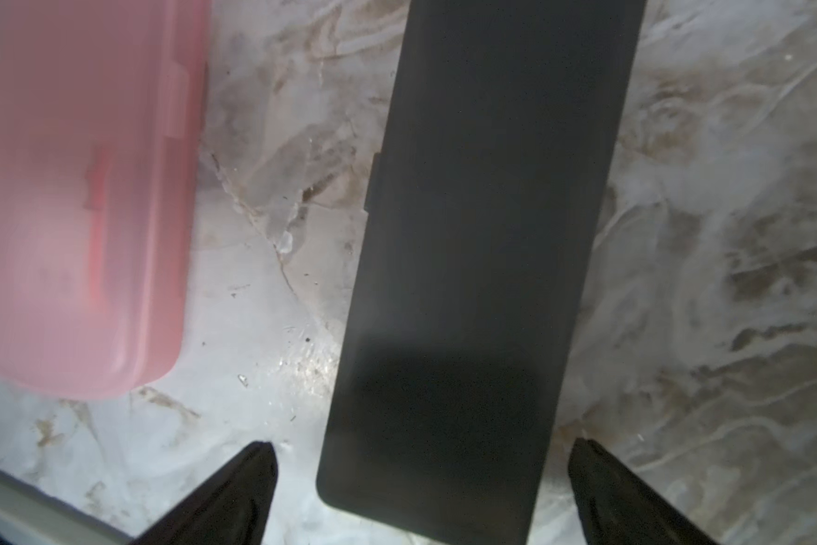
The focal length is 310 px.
Measured only along the gripper's pointing direction, how far away from the fingertips is the translucent pink pencil case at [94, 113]?
(a) 21 centimetres (b) 12 centimetres (c) 4 centimetres (d) 7 centimetres
d
In which direction and by how much should the end effector translate sideways to align with the translucent pink pencil case?
(a) right by 12 centimetres (b) left by 12 centimetres
b
